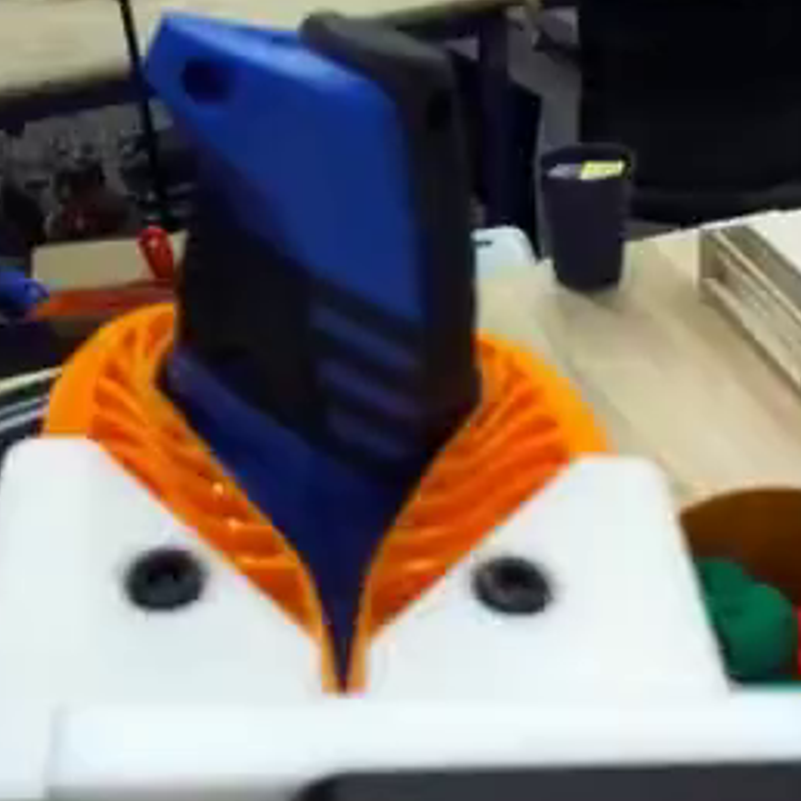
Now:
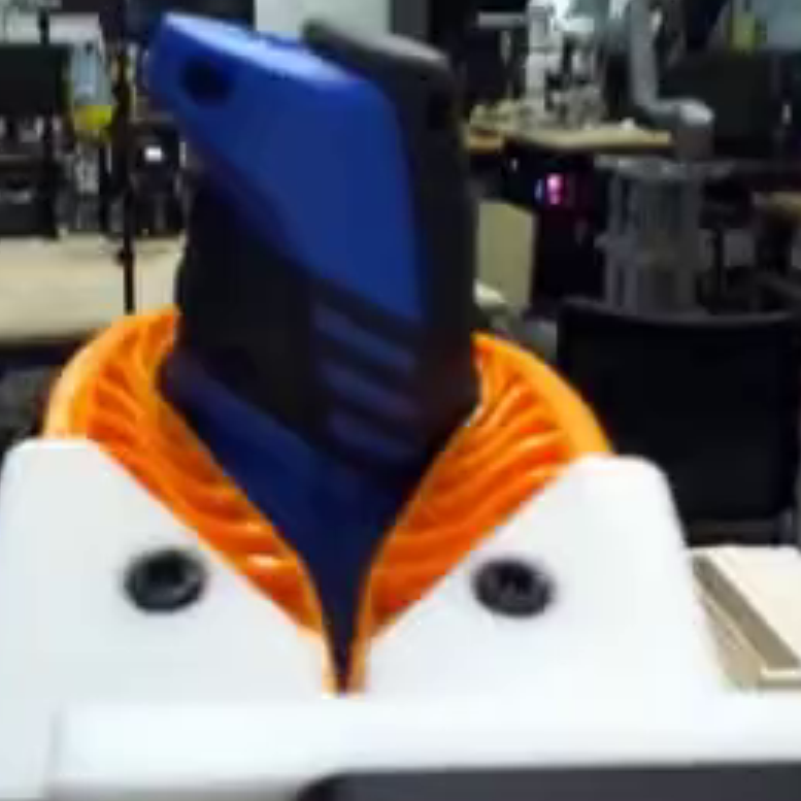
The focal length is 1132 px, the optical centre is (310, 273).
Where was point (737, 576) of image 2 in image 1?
[781, 243]
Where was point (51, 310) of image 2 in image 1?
[57, 58]
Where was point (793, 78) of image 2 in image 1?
out of view
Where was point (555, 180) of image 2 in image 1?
out of view
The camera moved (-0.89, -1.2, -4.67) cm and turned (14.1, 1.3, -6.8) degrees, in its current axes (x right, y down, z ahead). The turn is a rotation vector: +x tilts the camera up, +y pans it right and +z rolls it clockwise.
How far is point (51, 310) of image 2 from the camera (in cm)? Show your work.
Same point in image 1: (57, 58)
Lens distortion: small
With the camera's turn undone = (57, 58) rotated by (-14.1, -1.3, 6.8) degrees = (45, 309)
Shift in x = 45 − 51 = -6 px, too small to triangulate
Estimated depth ≈ 220.6 cm
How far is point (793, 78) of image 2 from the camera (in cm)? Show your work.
Same point in image 1: out of view, so can't triangulate
Estimated depth ≈ 445.7 cm
